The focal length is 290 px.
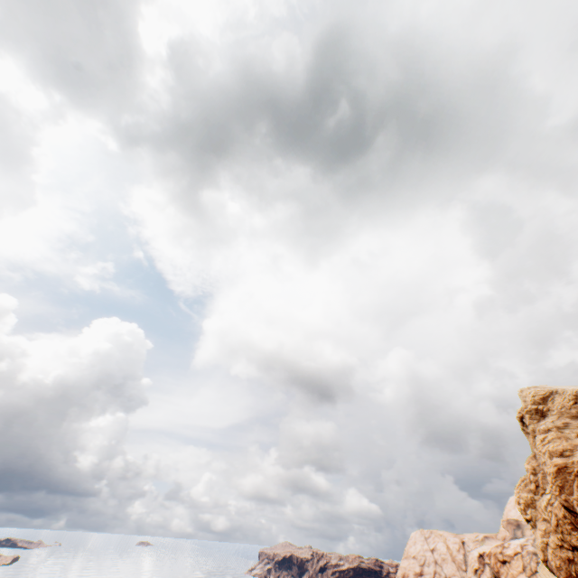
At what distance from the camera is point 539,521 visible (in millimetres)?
27969

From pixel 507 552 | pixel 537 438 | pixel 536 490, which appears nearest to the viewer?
pixel 536 490

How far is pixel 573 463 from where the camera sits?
24984mm

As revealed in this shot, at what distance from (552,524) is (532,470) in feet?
19.7

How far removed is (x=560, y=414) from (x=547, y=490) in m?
10.6

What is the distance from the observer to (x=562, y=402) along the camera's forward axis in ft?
115

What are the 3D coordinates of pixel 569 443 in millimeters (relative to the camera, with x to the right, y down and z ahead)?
(28276, 15618, 29141)

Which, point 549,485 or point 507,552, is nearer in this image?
point 549,485

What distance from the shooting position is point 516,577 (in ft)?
247

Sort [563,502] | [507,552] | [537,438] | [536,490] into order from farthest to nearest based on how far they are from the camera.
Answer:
[507,552] > [537,438] > [536,490] > [563,502]

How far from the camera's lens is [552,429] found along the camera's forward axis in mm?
33938

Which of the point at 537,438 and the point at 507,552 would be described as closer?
the point at 537,438

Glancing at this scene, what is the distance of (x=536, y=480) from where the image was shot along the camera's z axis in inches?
1176

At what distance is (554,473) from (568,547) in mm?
5518

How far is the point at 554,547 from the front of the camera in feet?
82.2

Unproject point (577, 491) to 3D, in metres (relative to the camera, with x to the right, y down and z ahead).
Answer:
(23.92, 16.80, 23.95)

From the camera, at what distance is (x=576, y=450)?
2812 cm

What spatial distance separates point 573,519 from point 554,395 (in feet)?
55.1

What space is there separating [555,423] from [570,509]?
12912 millimetres

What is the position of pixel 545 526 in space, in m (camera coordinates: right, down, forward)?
(23.87, 22.10, 26.84)

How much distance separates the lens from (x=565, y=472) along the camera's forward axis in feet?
82.0

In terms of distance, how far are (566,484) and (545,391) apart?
16376 millimetres
